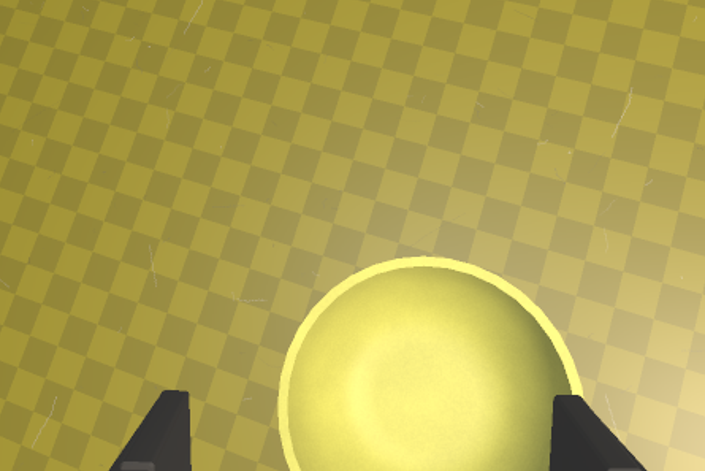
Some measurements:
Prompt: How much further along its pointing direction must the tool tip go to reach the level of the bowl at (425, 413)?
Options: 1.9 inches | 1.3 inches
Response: 1.9 inches

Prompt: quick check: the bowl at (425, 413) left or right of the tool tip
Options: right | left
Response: right

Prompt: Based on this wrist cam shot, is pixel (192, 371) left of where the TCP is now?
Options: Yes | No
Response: Yes

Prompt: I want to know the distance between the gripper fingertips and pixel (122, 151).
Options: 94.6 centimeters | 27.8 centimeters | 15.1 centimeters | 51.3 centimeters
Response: 15.1 centimeters

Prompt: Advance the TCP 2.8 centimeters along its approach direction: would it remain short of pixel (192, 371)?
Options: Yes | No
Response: Yes

